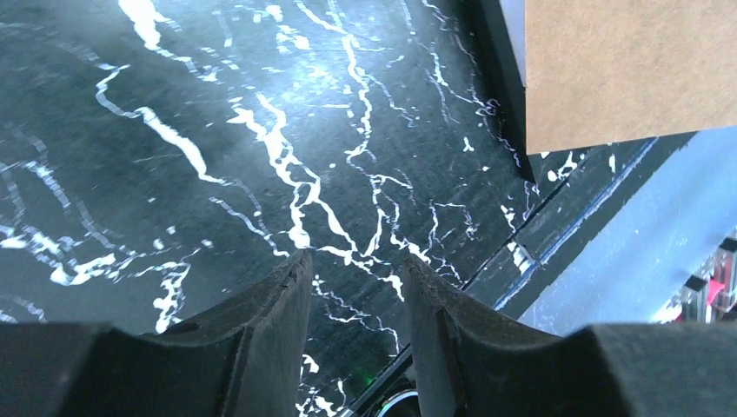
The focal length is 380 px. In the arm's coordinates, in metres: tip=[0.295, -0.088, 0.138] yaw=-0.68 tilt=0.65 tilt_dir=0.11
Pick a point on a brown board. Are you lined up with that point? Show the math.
Brown board: at (633, 58)
Where the gripper would land if it went straight down: (270, 171)
Error right in the image ~ 0.203 m
Error up in the image ~ 0.069 m
Image right, in the arm's axes = (cos(yaw), sin(yaw)) = (cos(-0.68), sin(-0.68)) = (0.778, -0.629)
Image up, in the arm's axes = (-sin(yaw), cos(yaw)) = (0.629, 0.778)
Move = error right * image right + error up * image up = 0.203 * (0.778, -0.629) + 0.069 * (0.629, 0.778) = (0.201, -0.074) m
Target = tip + move = (0.295, -0.088) + (0.201, -0.074) = (0.496, -0.162) m
Length of the move = sqrt(0.201**2 + (-0.074)**2) = 0.214 m
Lined up (within 0.02 m)? 0.214 >= 0.02, so no
